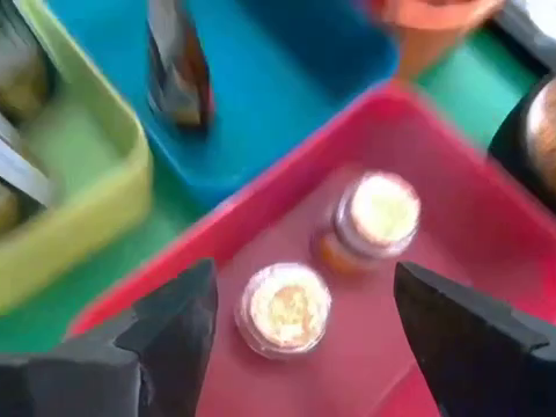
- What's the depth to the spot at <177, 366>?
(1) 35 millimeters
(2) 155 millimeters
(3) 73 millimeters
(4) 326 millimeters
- (3)
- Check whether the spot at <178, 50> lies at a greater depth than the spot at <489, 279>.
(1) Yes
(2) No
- (2)
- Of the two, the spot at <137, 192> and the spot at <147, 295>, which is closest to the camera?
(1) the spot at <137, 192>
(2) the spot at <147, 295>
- (2)
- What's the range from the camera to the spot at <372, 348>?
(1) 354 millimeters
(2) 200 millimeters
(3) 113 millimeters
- (2)
